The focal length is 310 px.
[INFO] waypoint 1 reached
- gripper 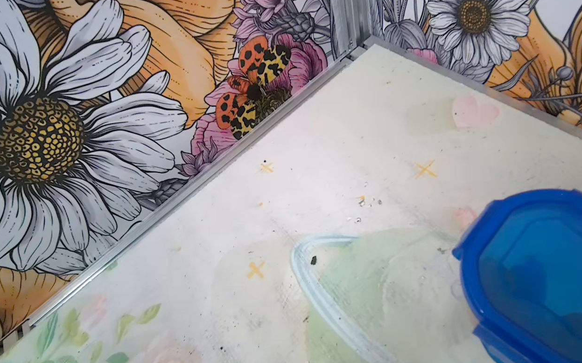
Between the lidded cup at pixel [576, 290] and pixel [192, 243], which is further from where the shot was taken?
pixel [192, 243]
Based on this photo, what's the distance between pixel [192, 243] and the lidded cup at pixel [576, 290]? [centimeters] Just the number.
35.4
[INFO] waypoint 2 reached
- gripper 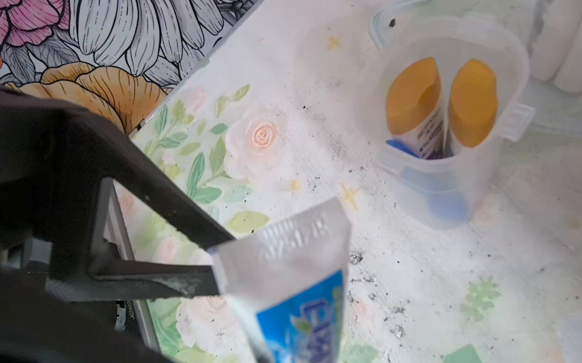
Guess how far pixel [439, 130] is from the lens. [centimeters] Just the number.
20.8
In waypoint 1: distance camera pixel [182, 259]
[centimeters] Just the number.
37.4
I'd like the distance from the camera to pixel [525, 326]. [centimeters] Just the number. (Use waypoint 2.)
21.7
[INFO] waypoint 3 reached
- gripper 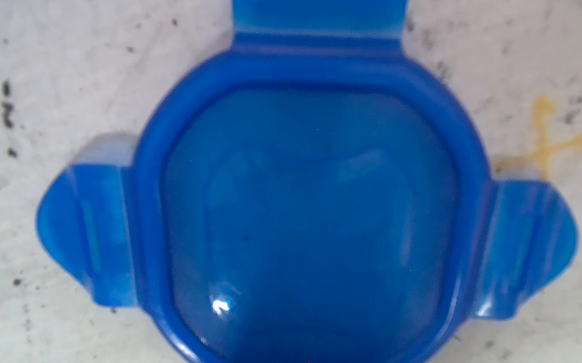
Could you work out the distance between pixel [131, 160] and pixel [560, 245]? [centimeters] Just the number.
10.8
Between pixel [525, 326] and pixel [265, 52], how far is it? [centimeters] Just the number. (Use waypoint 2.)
40.0
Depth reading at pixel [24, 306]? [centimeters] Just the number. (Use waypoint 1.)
42.9
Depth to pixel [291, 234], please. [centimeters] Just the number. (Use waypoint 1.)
35.0
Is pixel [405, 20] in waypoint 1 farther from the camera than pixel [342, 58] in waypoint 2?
yep
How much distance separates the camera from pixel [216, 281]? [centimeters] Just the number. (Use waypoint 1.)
34.4
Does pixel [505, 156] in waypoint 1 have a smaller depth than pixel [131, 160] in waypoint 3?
nope
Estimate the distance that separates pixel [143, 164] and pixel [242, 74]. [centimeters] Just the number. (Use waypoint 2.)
35.0
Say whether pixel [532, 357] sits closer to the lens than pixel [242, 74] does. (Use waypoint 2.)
yep
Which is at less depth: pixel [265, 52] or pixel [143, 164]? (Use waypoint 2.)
pixel [143, 164]
